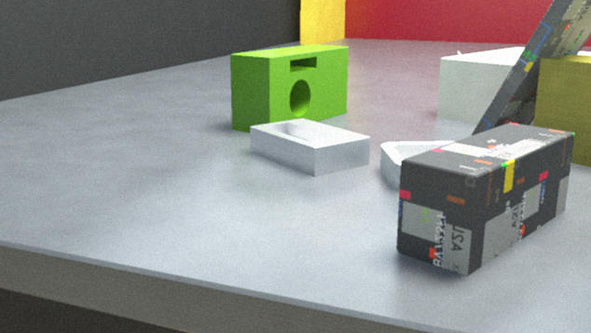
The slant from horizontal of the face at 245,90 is 90°.
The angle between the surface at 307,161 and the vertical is 0°.
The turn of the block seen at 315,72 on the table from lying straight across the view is 54°.
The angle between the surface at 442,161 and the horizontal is 0°.
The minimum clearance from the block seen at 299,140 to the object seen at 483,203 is 0.110 m.
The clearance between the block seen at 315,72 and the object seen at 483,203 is 0.234 m.
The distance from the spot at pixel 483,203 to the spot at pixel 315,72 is 0.347 m.
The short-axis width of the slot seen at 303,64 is 0.012 m.
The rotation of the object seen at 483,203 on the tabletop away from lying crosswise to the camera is 46°.
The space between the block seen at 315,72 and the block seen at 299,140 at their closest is 0.038 m.
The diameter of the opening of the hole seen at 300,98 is 0.037 m.
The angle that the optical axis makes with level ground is 16°.
